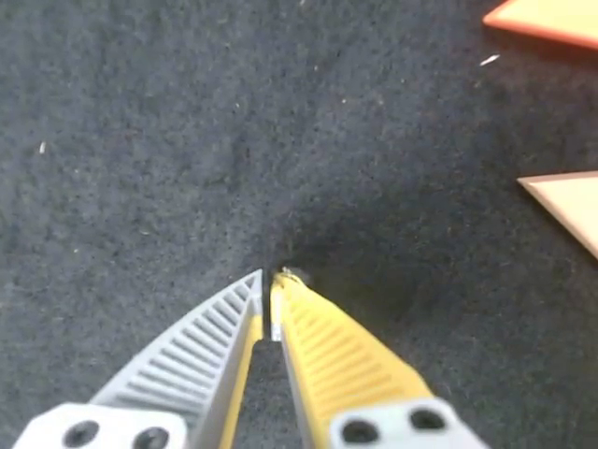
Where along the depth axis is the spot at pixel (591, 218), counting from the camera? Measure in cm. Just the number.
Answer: 11.8
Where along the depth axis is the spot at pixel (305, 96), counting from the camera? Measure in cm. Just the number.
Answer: 11.1
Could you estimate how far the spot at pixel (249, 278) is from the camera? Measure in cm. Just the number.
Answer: 12.2
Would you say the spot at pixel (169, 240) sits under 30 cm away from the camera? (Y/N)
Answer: Y.
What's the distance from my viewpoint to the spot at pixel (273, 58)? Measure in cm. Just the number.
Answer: 10.9
